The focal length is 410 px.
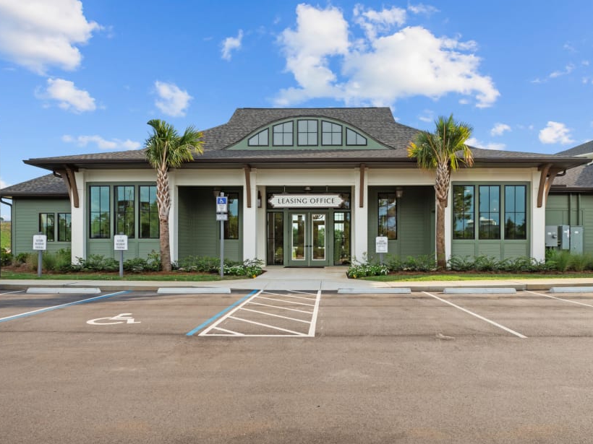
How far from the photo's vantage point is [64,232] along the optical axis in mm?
21253

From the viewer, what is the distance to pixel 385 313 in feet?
29.4

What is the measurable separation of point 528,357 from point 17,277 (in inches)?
662

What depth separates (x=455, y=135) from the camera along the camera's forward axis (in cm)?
1535

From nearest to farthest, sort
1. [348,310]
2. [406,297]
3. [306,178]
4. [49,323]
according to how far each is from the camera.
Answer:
[49,323], [348,310], [406,297], [306,178]

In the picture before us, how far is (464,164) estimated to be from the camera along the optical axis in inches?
658

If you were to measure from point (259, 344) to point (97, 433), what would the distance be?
311 cm

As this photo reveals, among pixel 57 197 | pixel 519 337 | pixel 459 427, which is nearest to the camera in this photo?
pixel 459 427

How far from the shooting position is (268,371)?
509 centimetres

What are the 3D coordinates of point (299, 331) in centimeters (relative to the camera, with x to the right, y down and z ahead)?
(5, 195, 731)

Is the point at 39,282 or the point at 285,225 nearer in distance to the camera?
the point at 39,282

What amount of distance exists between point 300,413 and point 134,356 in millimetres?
2997

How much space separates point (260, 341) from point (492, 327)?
4.32 metres

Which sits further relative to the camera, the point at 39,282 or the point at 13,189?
the point at 13,189

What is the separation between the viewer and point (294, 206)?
18.6 metres

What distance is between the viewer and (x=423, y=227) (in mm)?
19732

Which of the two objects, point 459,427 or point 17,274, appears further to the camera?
point 17,274

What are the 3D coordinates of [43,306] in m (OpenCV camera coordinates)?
(-6.03, 2.03, 10.15)

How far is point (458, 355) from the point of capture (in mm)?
5658

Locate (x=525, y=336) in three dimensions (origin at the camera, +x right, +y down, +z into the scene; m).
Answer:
(3.89, 1.94, 6.79)

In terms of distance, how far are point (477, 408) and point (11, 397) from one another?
183 inches

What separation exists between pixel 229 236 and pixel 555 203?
15224 mm

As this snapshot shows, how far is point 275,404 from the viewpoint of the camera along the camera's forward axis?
4.03m
